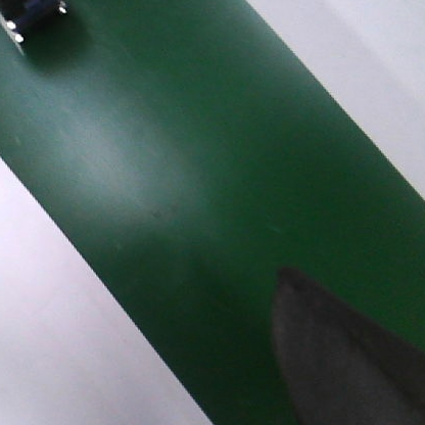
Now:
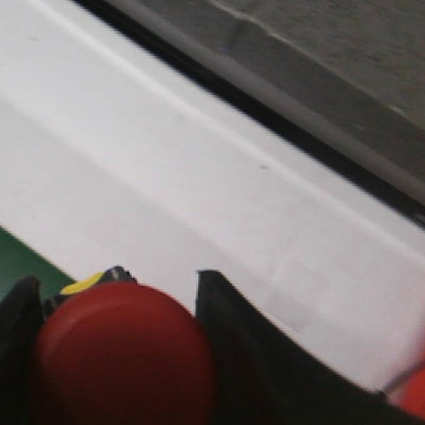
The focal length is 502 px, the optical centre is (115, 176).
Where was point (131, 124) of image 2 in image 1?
[409, 11]
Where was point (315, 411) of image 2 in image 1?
on the gripper
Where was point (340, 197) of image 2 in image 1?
out of view
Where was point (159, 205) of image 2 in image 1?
[419, 104]
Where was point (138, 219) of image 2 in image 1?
[394, 111]
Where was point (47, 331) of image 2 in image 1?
on the gripper
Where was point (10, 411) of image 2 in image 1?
on the gripper
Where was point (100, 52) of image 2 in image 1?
out of view
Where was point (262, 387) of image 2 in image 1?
on the gripper
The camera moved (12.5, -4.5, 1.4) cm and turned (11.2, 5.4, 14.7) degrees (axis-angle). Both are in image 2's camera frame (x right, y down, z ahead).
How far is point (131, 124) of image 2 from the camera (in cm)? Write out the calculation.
Match in image 1: (409, 11)
Lens distortion: small
Corrected for the turn = (409, 11) rotated by (-11.2, -5.4, -14.7) degrees = (302, 62)
Disparity in x = 302 - 131 = 171 px
Pixels from centre = 302 - 115 = 187 px
Depth = (focal length * move right - pixels from centre * move ahead) / disparity = (502 * 12.5 - 187 * 1.4) / 171 = (6275 - 261.8) / 171 = 6013.2 / 171 = 35.2 cm
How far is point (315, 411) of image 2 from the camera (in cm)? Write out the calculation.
Match in image 1: it moves with the camera, so can't triangulate
Depth: about 6.3 cm
